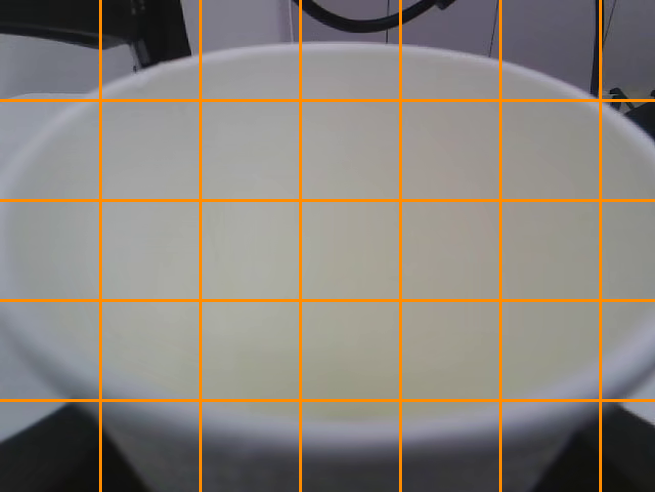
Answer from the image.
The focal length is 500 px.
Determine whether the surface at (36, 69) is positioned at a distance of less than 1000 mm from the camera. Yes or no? yes
